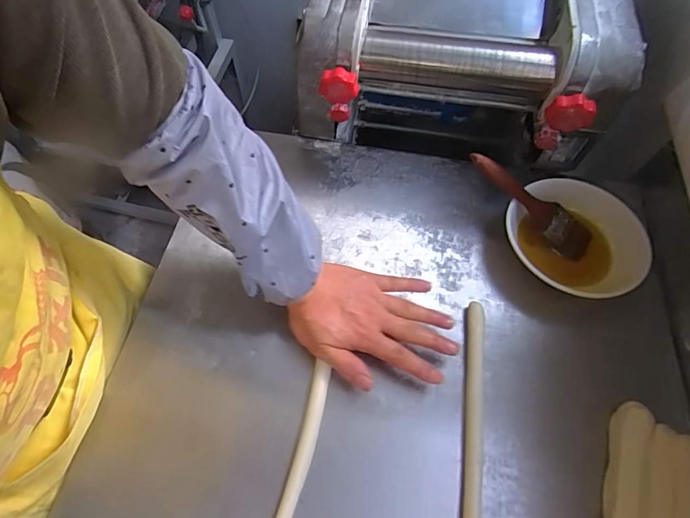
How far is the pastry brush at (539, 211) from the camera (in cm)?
51.3
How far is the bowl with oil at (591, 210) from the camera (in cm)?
51.2
